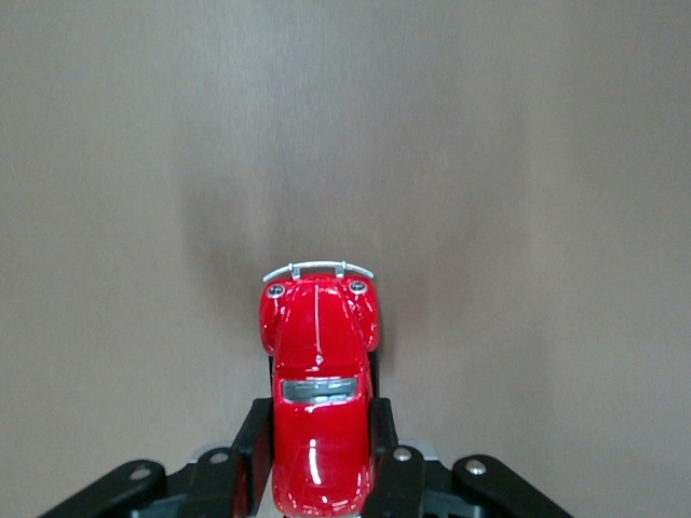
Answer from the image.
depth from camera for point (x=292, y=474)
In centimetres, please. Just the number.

13

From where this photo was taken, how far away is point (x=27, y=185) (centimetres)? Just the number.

16

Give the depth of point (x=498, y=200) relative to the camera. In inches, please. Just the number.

7

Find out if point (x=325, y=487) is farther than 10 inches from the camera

no

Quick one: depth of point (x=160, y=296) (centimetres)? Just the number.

17

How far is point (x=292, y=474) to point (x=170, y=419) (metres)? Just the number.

0.07

